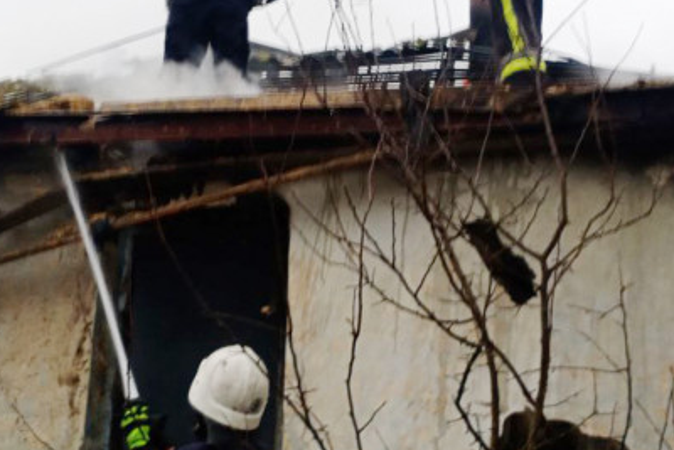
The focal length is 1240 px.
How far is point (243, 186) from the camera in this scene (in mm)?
6272

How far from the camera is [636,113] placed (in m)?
5.79

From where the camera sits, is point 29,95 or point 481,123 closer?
point 481,123

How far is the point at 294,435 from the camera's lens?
6.22 metres

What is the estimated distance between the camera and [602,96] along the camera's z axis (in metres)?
5.57

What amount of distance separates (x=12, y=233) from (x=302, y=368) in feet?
6.03

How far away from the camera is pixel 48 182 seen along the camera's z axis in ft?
22.5

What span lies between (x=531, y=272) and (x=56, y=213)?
2634 millimetres

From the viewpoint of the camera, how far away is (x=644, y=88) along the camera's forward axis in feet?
18.8

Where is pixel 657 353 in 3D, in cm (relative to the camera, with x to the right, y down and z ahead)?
(153, 61, 591)

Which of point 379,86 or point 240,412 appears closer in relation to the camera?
point 240,412

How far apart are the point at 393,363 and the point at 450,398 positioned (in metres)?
0.34

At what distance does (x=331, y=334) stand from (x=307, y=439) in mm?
534

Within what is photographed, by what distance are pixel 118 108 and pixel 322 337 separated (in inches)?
63.7

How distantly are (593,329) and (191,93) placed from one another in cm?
342

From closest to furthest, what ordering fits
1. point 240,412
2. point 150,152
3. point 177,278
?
point 240,412 < point 150,152 < point 177,278

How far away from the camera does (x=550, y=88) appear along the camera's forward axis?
590 cm

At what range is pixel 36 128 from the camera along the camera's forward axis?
6616mm

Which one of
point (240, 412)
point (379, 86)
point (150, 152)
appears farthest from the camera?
point (150, 152)

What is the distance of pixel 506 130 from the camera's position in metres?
6.09

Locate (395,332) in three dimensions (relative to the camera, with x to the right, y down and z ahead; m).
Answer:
(0.29, 0.54, 6.20)

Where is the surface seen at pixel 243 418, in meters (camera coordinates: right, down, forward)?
(-0.34, 0.70, 4.48)
